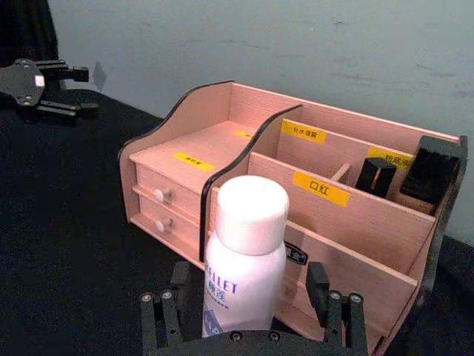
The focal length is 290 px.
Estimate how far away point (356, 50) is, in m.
0.37
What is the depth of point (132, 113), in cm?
66.7
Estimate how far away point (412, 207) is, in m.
0.23
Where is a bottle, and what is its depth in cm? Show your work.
Location: (246, 252)
Opposite edges: (205, 255), (285, 259)
Apparent size = √((285 − 205)² + (259 − 255)²) = 80 px
Actual size ≈ 4.2 cm
Depth = focal length × actual size ÷ apparent size = 290 × 4.2 ÷ 80 = 15.2 cm
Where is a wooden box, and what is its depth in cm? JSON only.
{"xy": [227, 130], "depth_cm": 38.8}
